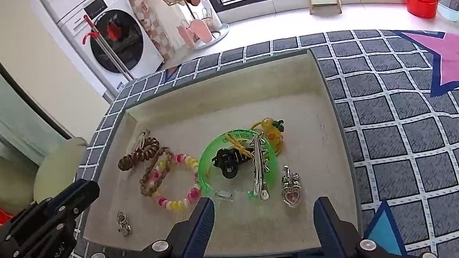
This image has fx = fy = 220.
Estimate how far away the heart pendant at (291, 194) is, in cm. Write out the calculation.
Actual size ≈ 3.0 cm
Endpoints: (291, 172), (291, 207)
Size in the image = 207 - 172 = 35 px
Distance from the camera = focal length · actual size / size in the image = 220 · 3.0 / 35 = 18.9 cm
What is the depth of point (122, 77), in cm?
127.8
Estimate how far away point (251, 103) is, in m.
0.259
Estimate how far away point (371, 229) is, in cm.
14.8
